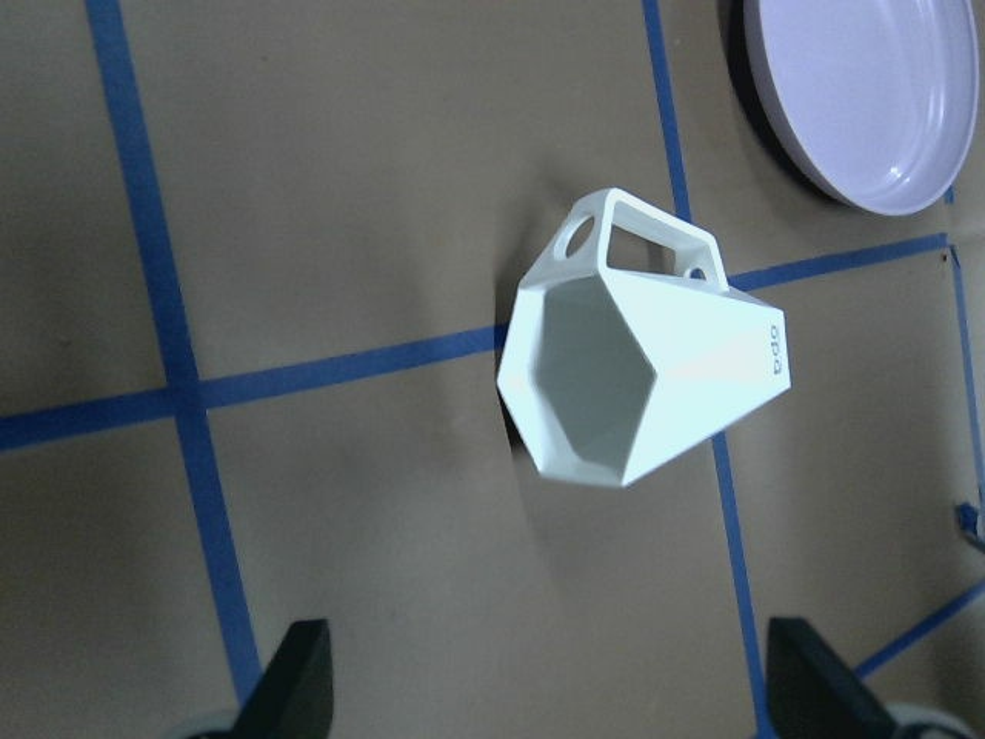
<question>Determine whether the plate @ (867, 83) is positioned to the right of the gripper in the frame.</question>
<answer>yep</answer>
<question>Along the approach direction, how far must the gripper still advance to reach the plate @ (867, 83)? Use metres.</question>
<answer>Approximately 0.28m.</answer>
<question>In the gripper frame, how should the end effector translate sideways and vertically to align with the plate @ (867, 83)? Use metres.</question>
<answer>0.21m to the right, then 0.20m up.</answer>
